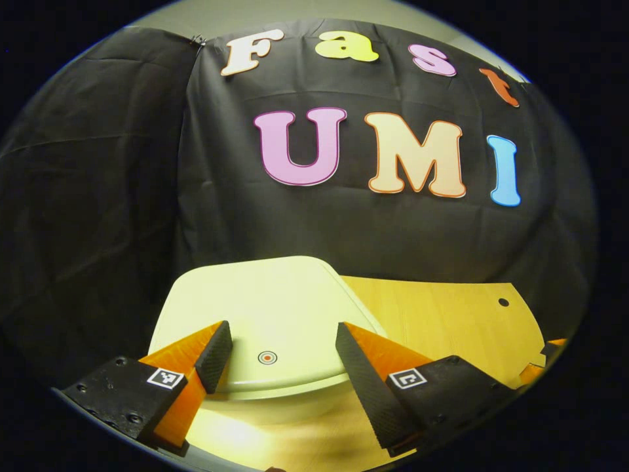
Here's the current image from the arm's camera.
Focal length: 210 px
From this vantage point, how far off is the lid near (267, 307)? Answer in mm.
187 mm
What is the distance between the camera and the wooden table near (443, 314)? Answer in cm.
48.3 cm
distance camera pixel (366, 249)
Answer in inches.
27.1 in
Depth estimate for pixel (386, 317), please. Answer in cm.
49.5 cm
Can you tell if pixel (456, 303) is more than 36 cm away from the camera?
Yes
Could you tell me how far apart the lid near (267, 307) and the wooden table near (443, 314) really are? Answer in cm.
55.2 cm
